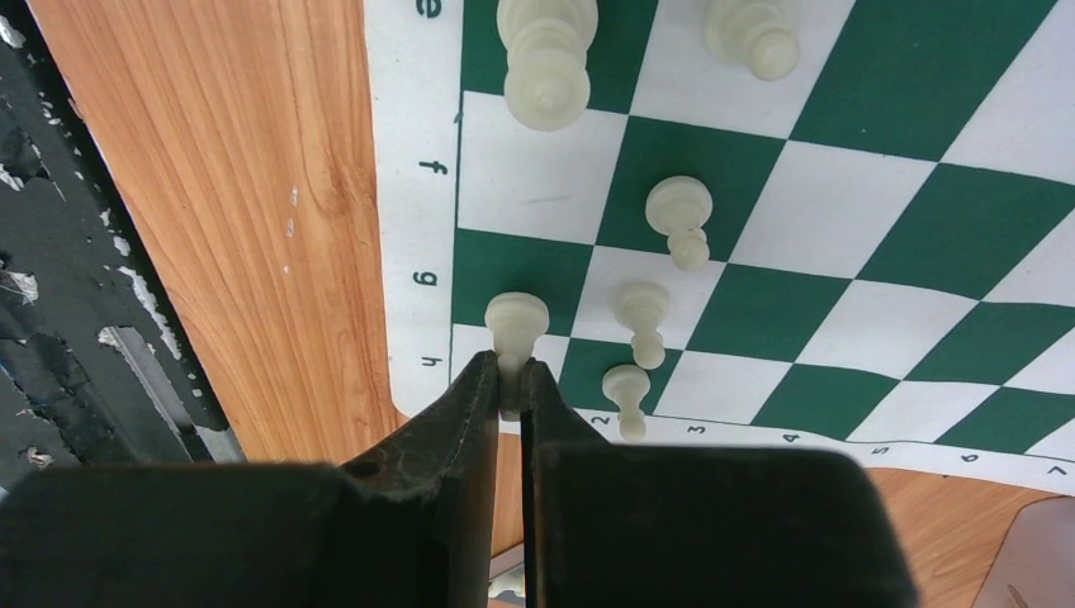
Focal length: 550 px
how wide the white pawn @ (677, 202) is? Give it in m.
0.013 m
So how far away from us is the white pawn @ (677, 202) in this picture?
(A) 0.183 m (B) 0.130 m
B
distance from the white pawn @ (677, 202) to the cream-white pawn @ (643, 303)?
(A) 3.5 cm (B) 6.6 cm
A
